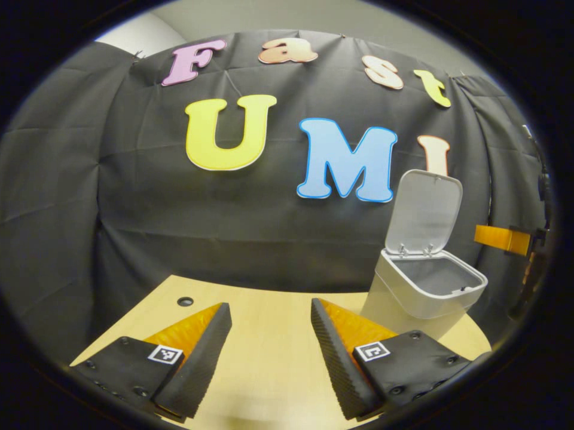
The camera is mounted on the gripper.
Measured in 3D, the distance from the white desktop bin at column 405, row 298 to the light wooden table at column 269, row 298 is 48.1 cm.
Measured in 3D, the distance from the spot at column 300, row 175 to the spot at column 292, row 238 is 25.4 cm.
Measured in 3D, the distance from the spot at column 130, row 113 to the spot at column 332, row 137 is 89.1 cm.
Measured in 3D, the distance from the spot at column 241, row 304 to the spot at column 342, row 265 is 42.0 cm.
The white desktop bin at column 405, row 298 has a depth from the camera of 25.2 cm.
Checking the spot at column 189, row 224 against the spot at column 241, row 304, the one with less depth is the spot at column 241, row 304.
